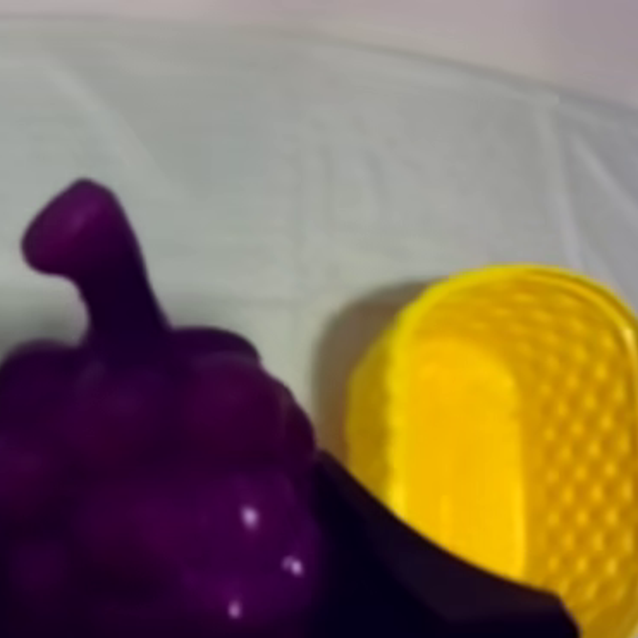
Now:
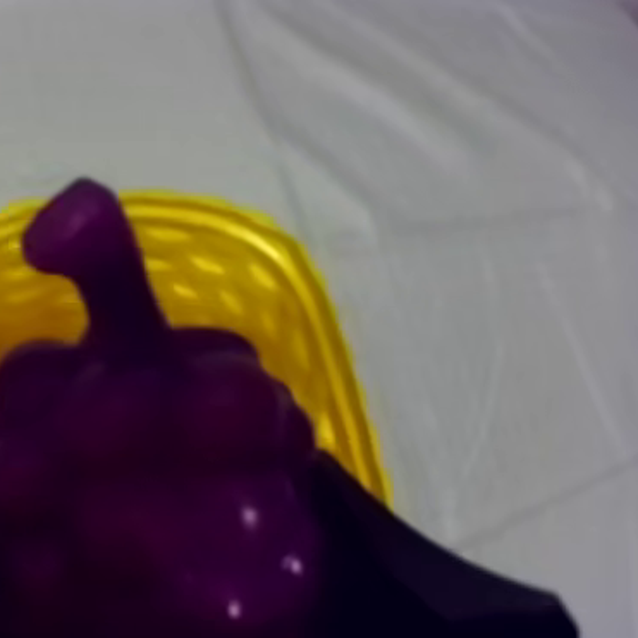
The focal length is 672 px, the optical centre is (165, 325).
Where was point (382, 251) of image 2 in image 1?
hidden
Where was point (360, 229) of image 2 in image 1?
hidden
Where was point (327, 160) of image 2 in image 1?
[614, 271]
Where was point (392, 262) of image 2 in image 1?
hidden
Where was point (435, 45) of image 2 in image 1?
out of view
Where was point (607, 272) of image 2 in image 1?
out of view
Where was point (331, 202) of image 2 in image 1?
hidden
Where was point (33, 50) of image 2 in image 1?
[446, 133]
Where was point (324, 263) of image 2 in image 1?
hidden
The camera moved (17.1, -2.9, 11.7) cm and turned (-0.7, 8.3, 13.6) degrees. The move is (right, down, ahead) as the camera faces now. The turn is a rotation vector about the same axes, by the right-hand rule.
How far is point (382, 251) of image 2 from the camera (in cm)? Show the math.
Match in image 1: hidden, so can't triangulate
Estimated depth ≈ 34.8 cm
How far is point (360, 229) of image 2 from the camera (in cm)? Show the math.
Match in image 1: hidden, so can't triangulate
Estimated depth ≈ 34.9 cm
